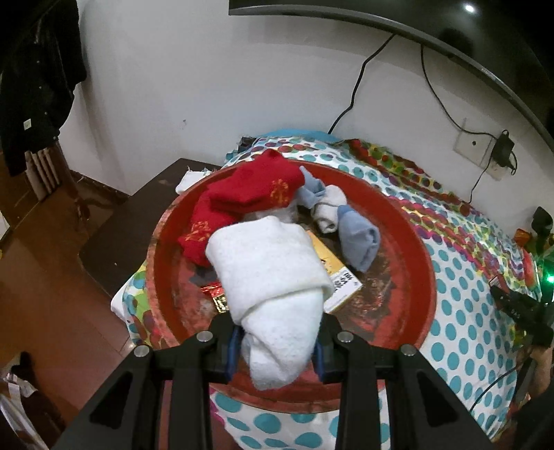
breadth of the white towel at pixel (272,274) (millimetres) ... 45
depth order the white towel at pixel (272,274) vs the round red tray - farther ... round red tray
